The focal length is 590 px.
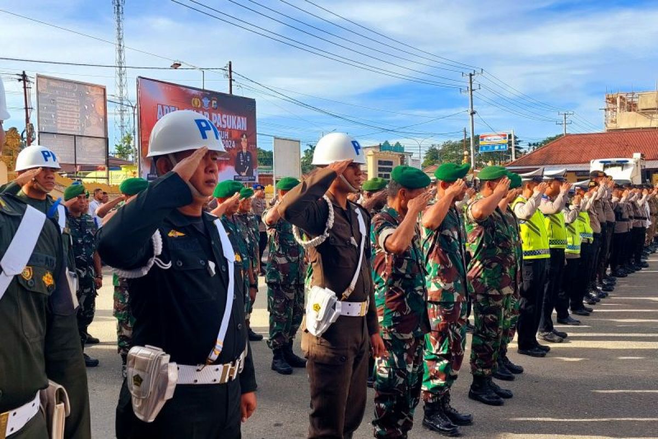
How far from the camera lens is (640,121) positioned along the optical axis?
53.3 meters

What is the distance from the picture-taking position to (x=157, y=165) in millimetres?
2539

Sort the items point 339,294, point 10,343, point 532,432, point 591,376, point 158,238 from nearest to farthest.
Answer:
point 10,343 → point 158,238 → point 339,294 → point 532,432 → point 591,376

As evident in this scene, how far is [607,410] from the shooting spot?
510 centimetres

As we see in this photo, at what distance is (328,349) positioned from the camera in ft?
11.2

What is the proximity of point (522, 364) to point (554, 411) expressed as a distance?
4.91 feet

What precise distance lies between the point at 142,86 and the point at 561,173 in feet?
50.7

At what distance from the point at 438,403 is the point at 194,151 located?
317cm

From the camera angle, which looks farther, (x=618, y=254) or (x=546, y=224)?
(x=618, y=254)

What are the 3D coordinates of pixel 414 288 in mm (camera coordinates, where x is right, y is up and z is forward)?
(587, -474, 4008)

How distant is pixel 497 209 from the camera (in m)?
5.66

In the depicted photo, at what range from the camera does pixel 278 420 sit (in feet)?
16.0

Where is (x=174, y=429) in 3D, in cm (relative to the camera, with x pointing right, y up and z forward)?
(-58, -79, 221)

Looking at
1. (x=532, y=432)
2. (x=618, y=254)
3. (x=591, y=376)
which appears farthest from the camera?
(x=618, y=254)

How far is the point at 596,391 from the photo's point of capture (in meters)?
5.63

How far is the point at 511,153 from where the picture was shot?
5709cm

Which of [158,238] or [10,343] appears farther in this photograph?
[158,238]

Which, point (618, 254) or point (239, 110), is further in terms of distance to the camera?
point (239, 110)

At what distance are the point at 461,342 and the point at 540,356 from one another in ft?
9.07

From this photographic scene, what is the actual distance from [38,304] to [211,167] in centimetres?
84

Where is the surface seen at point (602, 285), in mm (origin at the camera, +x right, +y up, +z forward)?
(5568, -1335, 11945)

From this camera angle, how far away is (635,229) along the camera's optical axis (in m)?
14.9

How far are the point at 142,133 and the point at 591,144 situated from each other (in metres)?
35.5
